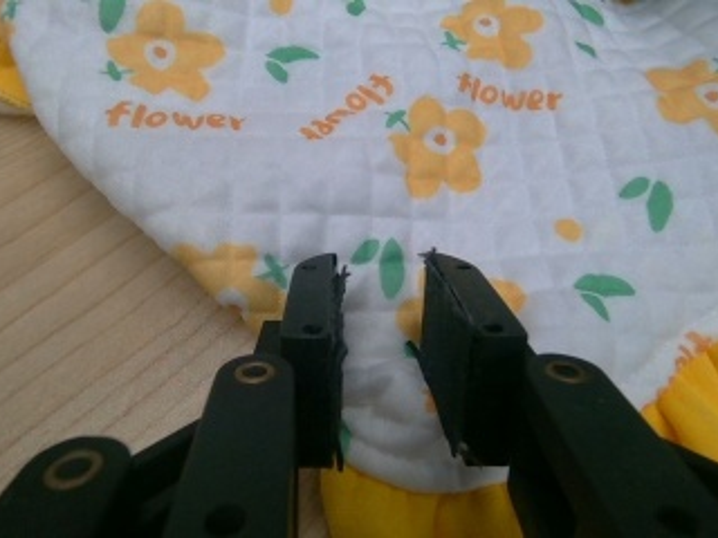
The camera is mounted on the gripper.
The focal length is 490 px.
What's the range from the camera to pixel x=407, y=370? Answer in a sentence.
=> Pixel x=407, y=370 appears at a camera distance of 8.9 cm.
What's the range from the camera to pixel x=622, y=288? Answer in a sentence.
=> Pixel x=622, y=288 appears at a camera distance of 11.6 cm.
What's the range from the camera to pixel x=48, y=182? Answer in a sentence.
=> Pixel x=48, y=182 appears at a camera distance of 12.4 cm.
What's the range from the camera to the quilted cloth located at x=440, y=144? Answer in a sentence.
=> The quilted cloth located at x=440, y=144 appears at a camera distance of 12.8 cm.
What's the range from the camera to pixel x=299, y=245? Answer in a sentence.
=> Pixel x=299, y=245 appears at a camera distance of 10.8 cm.
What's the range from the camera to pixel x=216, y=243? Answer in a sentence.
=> Pixel x=216, y=243 appears at a camera distance of 10.8 cm.
